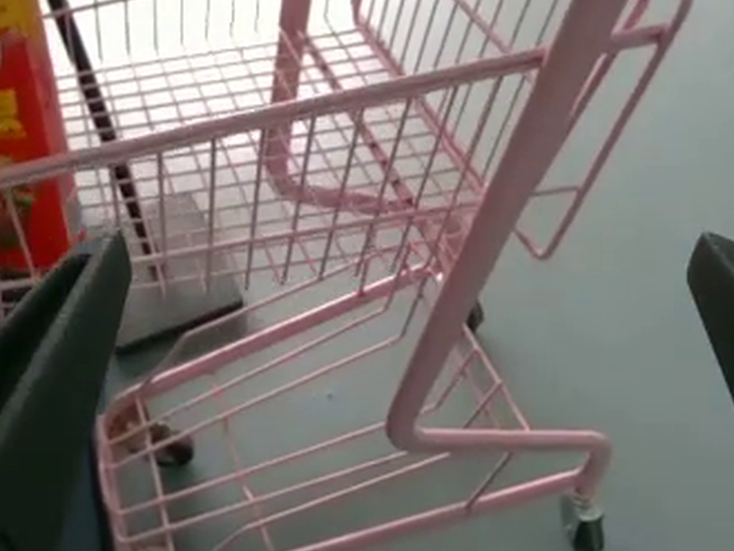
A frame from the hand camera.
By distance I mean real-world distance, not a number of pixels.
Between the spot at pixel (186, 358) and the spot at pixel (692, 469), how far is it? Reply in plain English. As the crow flies, the spot at pixel (692, 469) to the spot at pixel (186, 358) is 77.5 centimetres.
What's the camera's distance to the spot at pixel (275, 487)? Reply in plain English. The spot at pixel (275, 487) has a depth from the camera of 101.4 centimetres.
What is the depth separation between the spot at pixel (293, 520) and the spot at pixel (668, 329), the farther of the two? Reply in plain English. The difference in camera distance, the spot at pixel (668, 329) minus the spot at pixel (293, 520), is 23.4 centimetres.
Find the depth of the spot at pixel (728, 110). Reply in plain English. The photo places the spot at pixel (728, 110) at a depth of 158.5 centimetres.
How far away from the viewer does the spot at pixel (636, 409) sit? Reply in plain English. Seen from the camera, the spot at pixel (636, 409) lies at a depth of 112.1 centimetres.
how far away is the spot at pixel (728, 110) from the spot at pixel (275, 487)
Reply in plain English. Measured in 3D, the distance from the spot at pixel (275, 487) to the spot at pixel (728, 110) is 124.6 centimetres.
